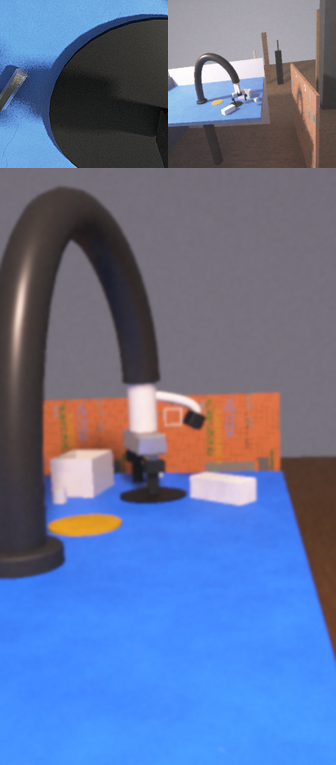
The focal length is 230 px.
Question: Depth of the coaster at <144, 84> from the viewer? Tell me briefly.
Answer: From the lens, the coaster at <144, 84> is about 101mm away.

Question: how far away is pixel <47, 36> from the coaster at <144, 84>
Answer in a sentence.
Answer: In the real scene, the coaster at <144, 84> and pixel <47, 36> are separated by 46mm, point to point.

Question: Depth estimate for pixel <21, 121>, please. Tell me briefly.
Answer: Pixel <21, 121> is at a depth of 122mm.

